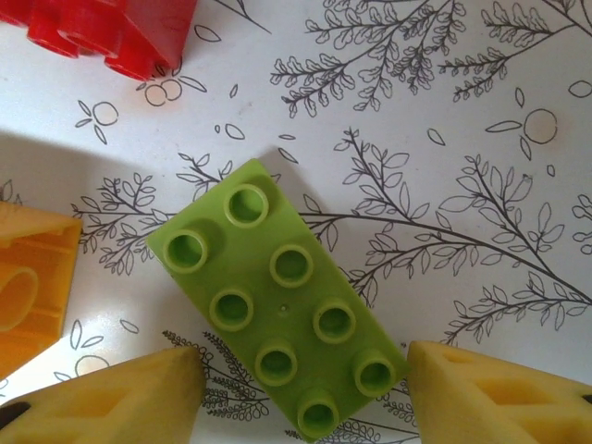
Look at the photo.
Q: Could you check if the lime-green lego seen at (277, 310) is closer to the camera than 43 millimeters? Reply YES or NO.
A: NO.
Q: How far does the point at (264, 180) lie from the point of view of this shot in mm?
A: Approximately 79 millimeters.
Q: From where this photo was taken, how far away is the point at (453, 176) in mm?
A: Approximately 92 millimeters.
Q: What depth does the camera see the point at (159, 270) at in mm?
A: Approximately 90 millimeters.
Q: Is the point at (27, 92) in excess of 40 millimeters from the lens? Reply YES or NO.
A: YES.
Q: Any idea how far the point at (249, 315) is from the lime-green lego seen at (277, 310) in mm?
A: Approximately 7 millimeters.
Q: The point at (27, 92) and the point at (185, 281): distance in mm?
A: Approximately 59 millimeters.
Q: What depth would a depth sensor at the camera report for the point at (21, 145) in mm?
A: Approximately 85 millimeters.
